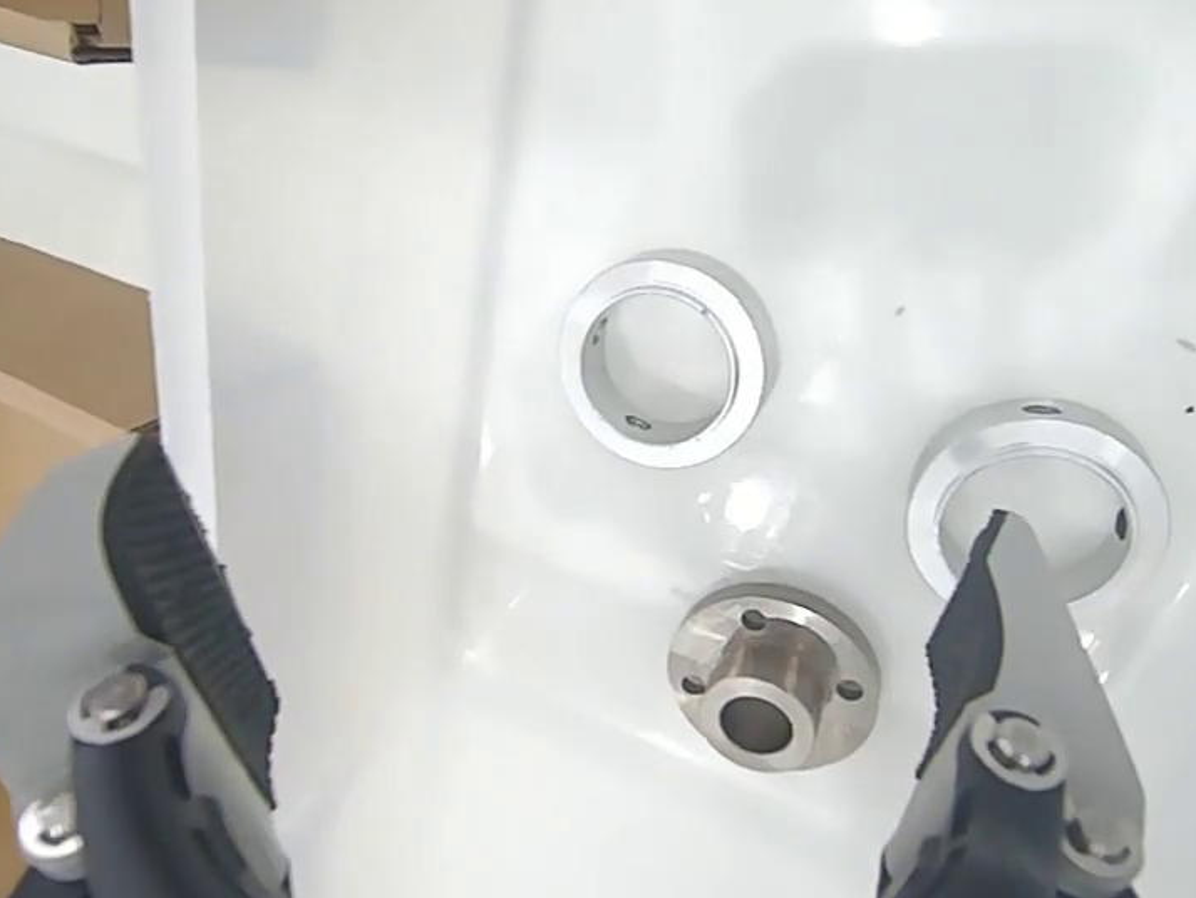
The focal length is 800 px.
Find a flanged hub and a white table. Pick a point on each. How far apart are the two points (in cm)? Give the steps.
Flanged hub: pixel (768, 691), depth ≈ 19.2 cm
White table: pixel (1036, 2), depth ≈ 14.0 cm
Gap in the image plane ≈ 14.2 cm
Depth gap = 19.2 − 14.0 = 5.2 cm
Straight-line distance = √(gap in the image plane² + depth gap²) = √(14.2² + 5.2²) = 15.1 cm
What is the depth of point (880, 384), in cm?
17.7
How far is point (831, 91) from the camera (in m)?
0.16
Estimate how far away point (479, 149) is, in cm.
19.3
